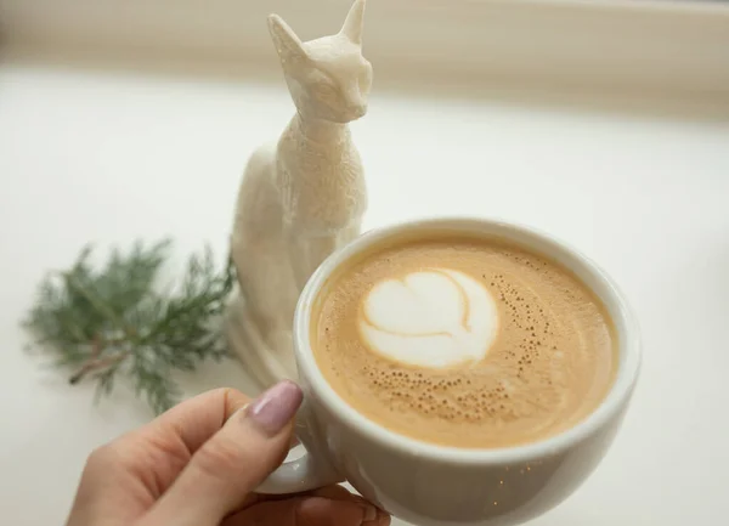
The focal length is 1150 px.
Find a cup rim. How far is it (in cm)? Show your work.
Location: (459, 452)
Endpoints: (294, 331), (639, 365)
Apparent size = sqrt((639 - 294)^2 + (365 - 331)^2) = 347 px
Real size: about 10.0 cm
Depth = focal length * real size / apparent size = 1150 * 10.0 / 347 = 33.1 cm
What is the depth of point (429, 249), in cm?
38.3
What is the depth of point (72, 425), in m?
0.447
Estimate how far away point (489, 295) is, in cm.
36.4
